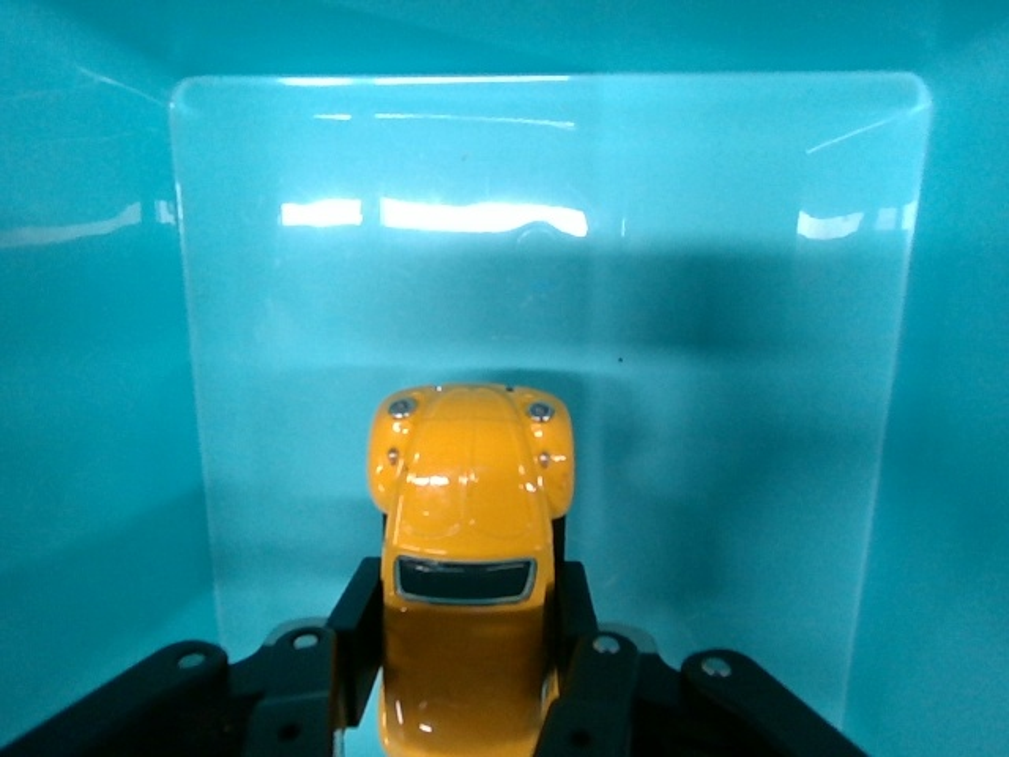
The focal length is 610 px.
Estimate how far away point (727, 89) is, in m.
0.17
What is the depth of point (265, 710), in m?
0.09
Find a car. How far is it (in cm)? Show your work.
Pixel: (470, 488)
Edge pixels: (382, 570), (557, 570)
Apparent size = 557 - 382 = 175 px
True size ≈ 3.9 cm
Depth = focal length * true size / apparent size = 610 * 3.9 / 175 = 13.6 cm
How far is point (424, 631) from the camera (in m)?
0.13
